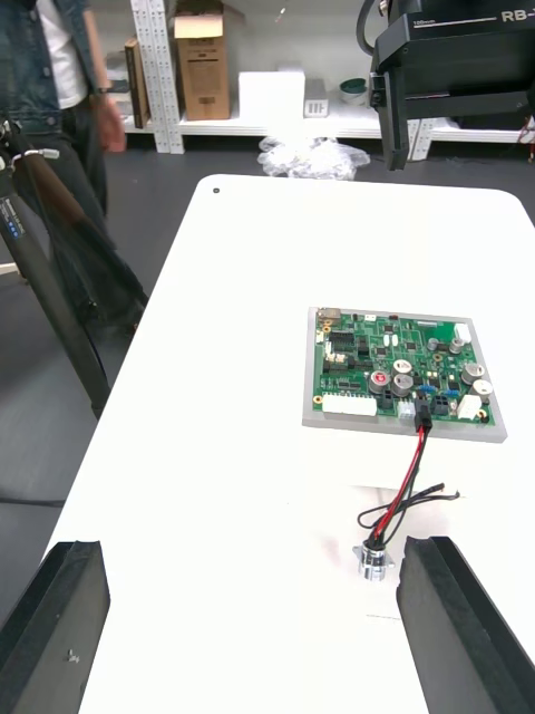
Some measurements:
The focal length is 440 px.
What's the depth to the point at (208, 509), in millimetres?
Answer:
516 mm
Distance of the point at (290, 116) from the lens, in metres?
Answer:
2.598 m
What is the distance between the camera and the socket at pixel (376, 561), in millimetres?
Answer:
436 mm
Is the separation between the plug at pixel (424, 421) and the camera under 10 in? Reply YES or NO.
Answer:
NO
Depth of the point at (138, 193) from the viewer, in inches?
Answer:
93.9 in
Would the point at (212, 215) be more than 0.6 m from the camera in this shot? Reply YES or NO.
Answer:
YES
